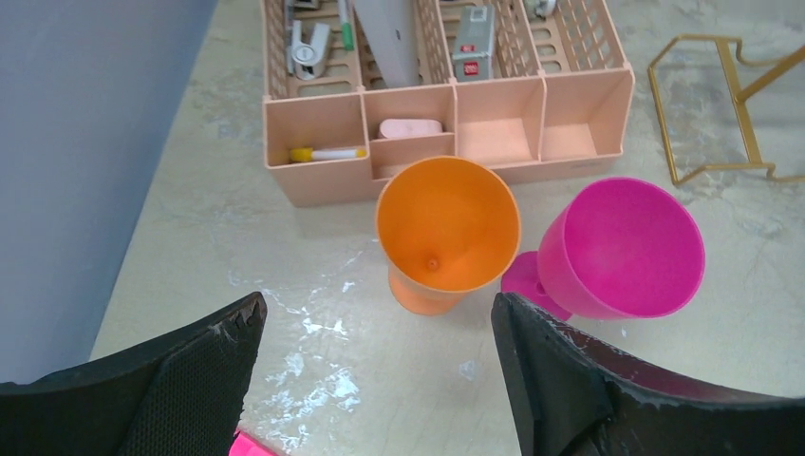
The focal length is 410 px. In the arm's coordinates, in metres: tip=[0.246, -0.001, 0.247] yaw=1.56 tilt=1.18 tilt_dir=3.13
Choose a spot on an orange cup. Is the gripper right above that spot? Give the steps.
Orange cup: pixel (448, 213)
Going straight down, the gripper lands at: (393, 347)
Gap right in the picture ≈ 0.040 m
Gap up in the picture ≈ 0.087 m
Picture right, in the arm's axes = (cos(yaw), sin(yaw)) = (cos(1.56), sin(1.56)) = (0.011, 1.000)
Picture up, in the arm's axes = (-sin(yaw), cos(yaw)) = (-1.000, 0.011)
Move = gap right × picture right + gap up × picture up = 0.040 × (0.011, 1.000) + 0.087 × (-1.000, 0.011) = (-0.087, 0.041) m
Target = tip + move = (0.246, -0.001) + (-0.087, 0.041) = (0.159, 0.040) m
Distance to move = √((-0.087)² + 0.041²) = 0.096 m
Lined up (within 0.02 m)? 0.096 ≥ 0.02, so no
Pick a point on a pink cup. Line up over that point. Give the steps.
Pink cup: pixel (616, 268)
Going straight down, the gripper lands at: (393, 347)
Gap right in the picture ≈ 0.160 m
Gap up in the picture ≈ 0.049 m
Picture right, in the arm's axes = (cos(yaw), sin(yaw)) = (cos(1.56), sin(1.56)) = (0.011, 1.000)
Picture up, in the arm's axes = (-sin(yaw), cos(yaw)) = (-1.000, 0.011)
Move = gap right × picture right + gap up × picture up = 0.160 × (0.011, 1.000) + 0.049 × (-1.000, 0.011) = (-0.047, 0.161) m
Target = tip + move = (0.246, -0.001) + (-0.047, 0.161) = (0.199, 0.160) m
Distance to move = √((-0.047)² + 0.161²) = 0.168 m
Lined up already (within 0.02 m)? 0.168 ≥ 0.02, so no
